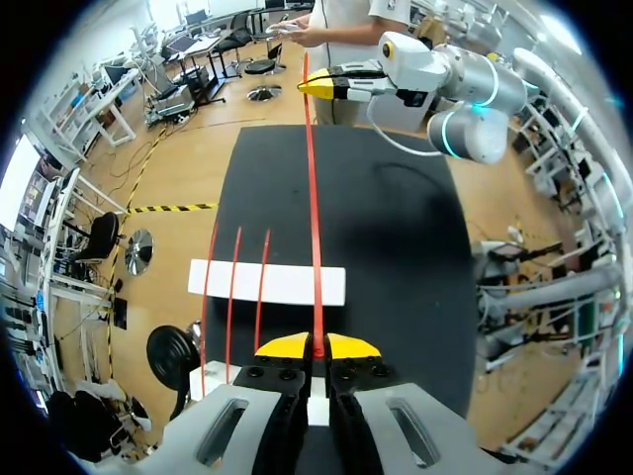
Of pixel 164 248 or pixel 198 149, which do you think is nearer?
pixel 164 248

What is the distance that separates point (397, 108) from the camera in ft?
4.707

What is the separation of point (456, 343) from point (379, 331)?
22.7 centimetres

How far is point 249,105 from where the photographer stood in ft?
5.627

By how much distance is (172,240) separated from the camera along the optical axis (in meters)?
1.245

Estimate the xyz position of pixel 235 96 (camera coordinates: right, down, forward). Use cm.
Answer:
(-95.8, -166.6, 177.5)

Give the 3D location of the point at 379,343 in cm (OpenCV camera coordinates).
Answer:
(12.6, 21.6, 40.9)

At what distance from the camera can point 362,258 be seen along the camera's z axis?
0.465 m

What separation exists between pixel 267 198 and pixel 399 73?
403 mm

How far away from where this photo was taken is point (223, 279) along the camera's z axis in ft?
1.072

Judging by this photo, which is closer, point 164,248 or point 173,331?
point 173,331

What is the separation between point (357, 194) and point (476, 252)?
1016 mm

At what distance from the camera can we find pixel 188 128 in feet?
5.246

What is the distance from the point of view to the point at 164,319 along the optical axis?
1.077m

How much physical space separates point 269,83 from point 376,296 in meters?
2.563

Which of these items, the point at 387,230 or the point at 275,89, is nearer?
the point at 387,230

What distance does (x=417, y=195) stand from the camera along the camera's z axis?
528 mm

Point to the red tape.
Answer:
(314,228)
